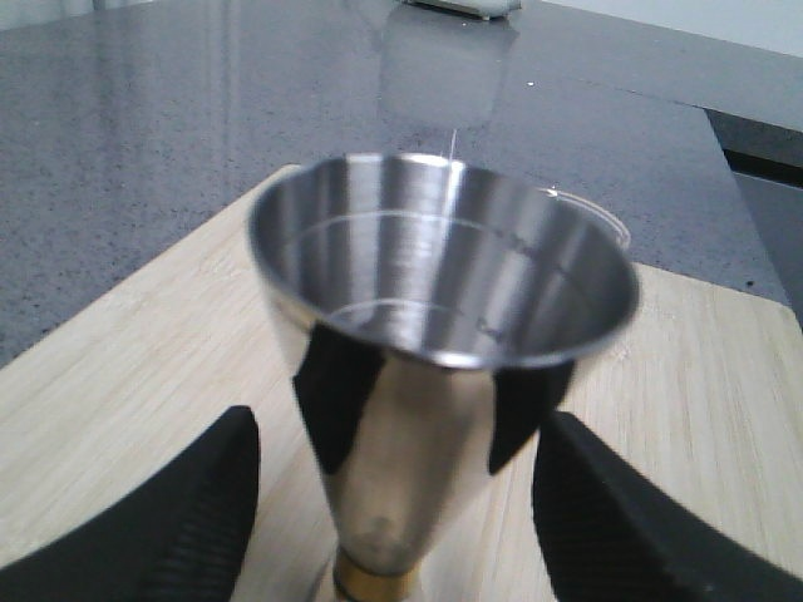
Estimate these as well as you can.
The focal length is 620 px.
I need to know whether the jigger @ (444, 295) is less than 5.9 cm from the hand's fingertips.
Yes.
